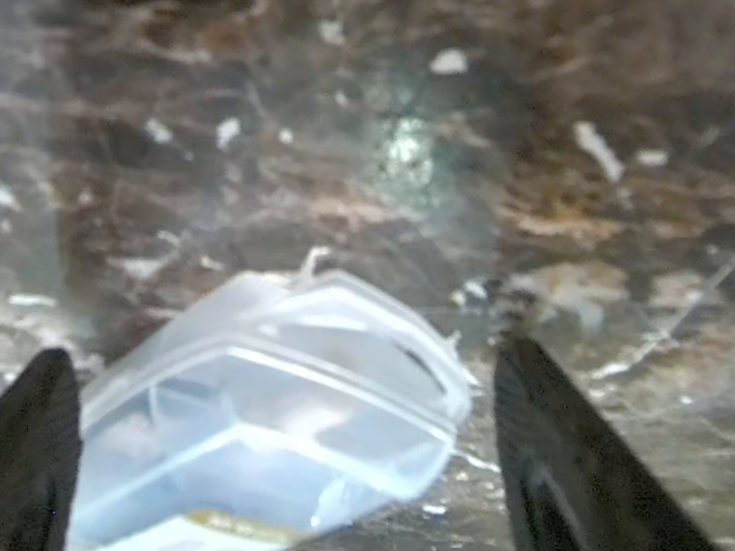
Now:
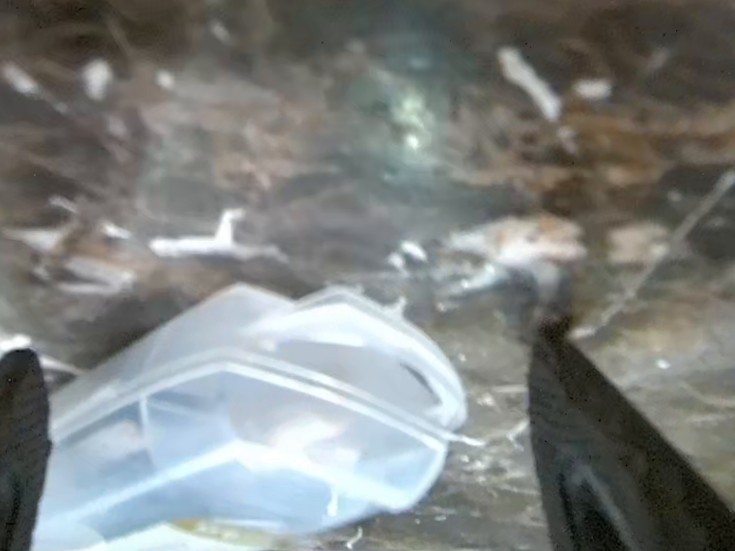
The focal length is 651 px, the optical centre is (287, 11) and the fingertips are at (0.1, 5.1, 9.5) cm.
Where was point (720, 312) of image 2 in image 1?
out of view
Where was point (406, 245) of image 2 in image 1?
[469, 284]
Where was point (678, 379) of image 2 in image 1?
[698, 414]
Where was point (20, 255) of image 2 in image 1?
[117, 282]
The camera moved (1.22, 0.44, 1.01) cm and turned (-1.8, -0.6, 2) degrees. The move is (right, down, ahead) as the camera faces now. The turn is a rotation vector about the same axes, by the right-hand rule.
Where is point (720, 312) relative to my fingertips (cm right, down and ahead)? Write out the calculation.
Match in image 1: out of view, so can't triangulate
Depth ≈ 8.6 cm
Right of the camera ≈ 5.7 cm
Down from the camera ≈ 3.7 cm
Offset = (right, down, depth) − fingertips = (5.7, 3.7, 8.6) − (0.1, 5.1, 9.5) = (5.6, -1.4, -0.9) cm
Between the fingers? no
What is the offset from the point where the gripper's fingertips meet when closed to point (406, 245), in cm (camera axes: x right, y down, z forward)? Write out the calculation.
Match in image 1: (469, 284)
Lens distortion: small
Corrected for the turn = (469, 284) rotated by (1.8, 0.6, -2) degrees = (483, 255)
Disparity in x = 483 − 406 = 77 px
Pixels from centre = 483 − 287 = 196 px
Depth = (focal length × move right − pixels from centre × move ahead) ÷ disparity = (651 × 1.22 − 196 × 1.01) ÷ 77 = (794.22 − 197.96) ÷ 77 = 596.26 ÷ 77 = 7.7 cm
Right of the camera ≈ 1.4 cm
Down from the camera ≈ 2.6 cm
Offset = (right, down, depth) − fingertips = (1.4, 2.6, 7.7) − (0.1, 5.1, 9.5) = (1.3, -2.5, -1.8) cm
Between the fingers? no
